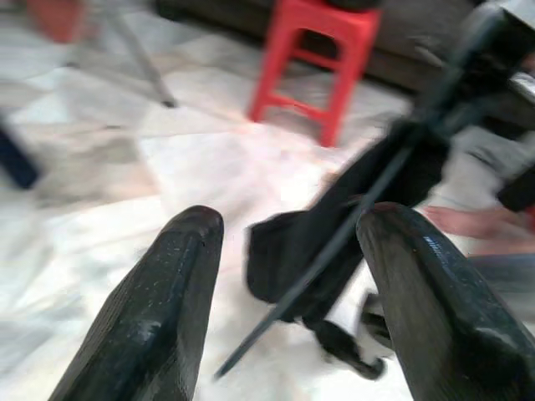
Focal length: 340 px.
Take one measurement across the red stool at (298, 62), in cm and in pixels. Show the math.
True size ≈ 29.6 cm
Edge pixels: (267, 53), (354, 79)
Apparent size = √((354 − 267)² + (79 − 53)²) = 91 px
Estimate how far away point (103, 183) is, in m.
0.980
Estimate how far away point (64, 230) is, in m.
0.904
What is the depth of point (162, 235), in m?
0.076
